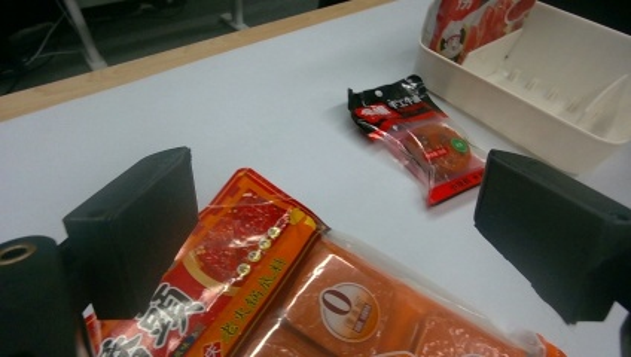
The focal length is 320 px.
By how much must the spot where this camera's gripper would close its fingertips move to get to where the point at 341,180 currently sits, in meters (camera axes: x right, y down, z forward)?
(0.018, 0.006, 0.180)

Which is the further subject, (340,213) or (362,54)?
(362,54)

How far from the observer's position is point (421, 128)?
0.32m

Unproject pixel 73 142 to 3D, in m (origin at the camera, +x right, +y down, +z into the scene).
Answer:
(-0.216, -0.033, 0.286)

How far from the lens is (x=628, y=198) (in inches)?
12.08

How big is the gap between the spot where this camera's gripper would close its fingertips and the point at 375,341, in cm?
12.6

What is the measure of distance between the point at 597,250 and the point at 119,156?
0.32m

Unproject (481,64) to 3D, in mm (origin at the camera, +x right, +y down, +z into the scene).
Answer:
(199, -137, 384)

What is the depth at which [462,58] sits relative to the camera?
1.138ft

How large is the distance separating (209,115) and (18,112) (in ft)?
0.60

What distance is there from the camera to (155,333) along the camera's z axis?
0.600 feet

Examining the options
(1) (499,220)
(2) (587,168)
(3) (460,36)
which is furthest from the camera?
(3) (460,36)

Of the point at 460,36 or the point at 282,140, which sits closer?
the point at 282,140

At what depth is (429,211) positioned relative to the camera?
0.897ft

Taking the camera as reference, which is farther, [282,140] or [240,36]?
[240,36]

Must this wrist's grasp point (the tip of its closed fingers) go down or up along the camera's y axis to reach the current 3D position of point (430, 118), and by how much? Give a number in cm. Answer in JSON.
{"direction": "up", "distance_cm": 5.9}

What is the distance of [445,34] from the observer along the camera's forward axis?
1.139 feet

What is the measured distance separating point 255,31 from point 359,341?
460mm

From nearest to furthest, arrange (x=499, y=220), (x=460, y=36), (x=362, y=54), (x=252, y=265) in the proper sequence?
(x=499, y=220) < (x=252, y=265) < (x=460, y=36) < (x=362, y=54)

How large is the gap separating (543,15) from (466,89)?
0.14m

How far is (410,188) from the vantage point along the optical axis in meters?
0.29

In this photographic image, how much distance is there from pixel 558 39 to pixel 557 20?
21 mm

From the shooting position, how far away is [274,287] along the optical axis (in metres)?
0.20

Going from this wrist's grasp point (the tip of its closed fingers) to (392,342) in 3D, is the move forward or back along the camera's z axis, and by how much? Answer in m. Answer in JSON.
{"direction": "forward", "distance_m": 0.076}

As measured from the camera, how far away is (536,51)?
0.39m

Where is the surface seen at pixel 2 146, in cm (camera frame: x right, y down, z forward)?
(-26.8, -2.8, 27.5)

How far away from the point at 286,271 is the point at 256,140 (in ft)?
0.47
